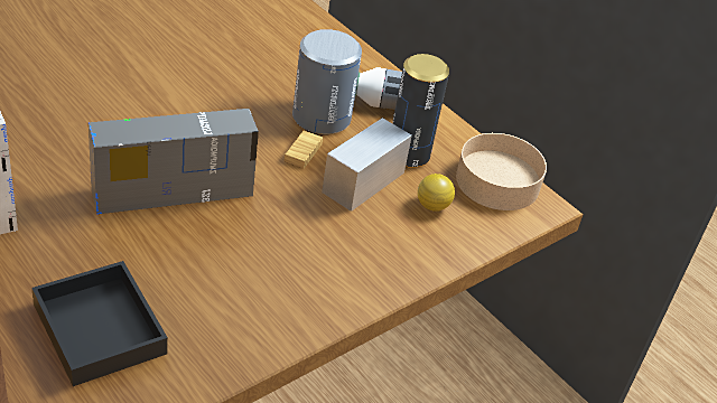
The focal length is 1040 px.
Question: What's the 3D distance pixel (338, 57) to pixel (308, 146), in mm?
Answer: ~111 millimetres

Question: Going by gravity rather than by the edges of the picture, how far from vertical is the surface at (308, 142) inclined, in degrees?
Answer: ~89 degrees

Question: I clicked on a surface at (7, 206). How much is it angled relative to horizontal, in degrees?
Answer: ~90 degrees

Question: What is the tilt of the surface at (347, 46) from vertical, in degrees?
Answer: ~90 degrees

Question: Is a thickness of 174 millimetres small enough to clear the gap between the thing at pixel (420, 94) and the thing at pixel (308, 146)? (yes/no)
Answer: No

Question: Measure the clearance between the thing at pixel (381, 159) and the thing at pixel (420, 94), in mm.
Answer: ~4 millimetres

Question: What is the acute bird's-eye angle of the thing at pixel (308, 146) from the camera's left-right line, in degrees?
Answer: ~68 degrees

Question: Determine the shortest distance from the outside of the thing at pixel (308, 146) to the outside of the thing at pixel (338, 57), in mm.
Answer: ~12 millimetres

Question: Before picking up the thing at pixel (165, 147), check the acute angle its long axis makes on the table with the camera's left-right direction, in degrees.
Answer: ~18 degrees

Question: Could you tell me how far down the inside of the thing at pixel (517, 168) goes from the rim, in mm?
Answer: ~27 millimetres

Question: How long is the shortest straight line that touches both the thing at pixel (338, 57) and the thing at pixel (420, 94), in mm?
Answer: ~59 millimetres

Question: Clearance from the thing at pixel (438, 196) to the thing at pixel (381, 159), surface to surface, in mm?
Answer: ~38 millimetres

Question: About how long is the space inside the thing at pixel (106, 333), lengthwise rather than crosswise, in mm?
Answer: ~103 millimetres

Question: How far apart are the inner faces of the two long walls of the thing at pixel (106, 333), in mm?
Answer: ~84 millimetres

